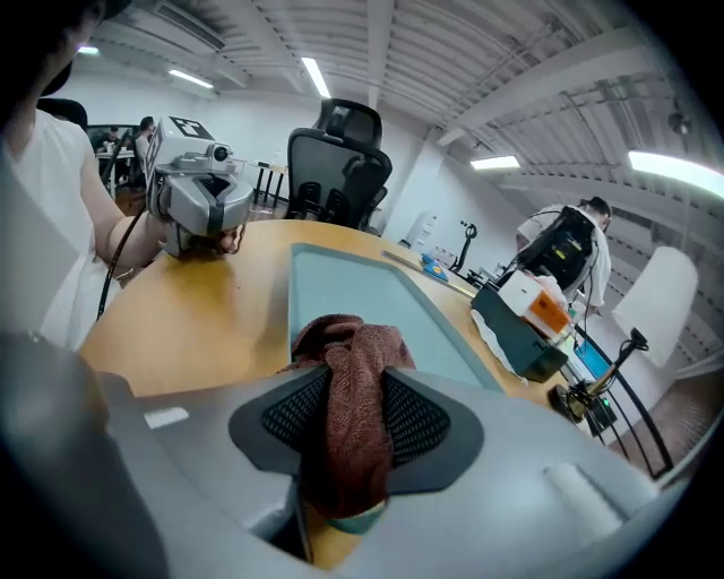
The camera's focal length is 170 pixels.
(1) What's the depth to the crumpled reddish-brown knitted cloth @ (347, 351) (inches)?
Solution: 4.2 in.
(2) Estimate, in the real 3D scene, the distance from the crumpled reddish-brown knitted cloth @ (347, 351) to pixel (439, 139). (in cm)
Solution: 473.8 cm.
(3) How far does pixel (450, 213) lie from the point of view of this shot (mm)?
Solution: 3774 mm.
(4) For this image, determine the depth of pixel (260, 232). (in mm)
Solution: 297 mm.
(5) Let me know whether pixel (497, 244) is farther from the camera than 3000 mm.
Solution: Yes.
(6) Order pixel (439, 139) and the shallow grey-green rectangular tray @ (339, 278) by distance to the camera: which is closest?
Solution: The shallow grey-green rectangular tray @ (339, 278).
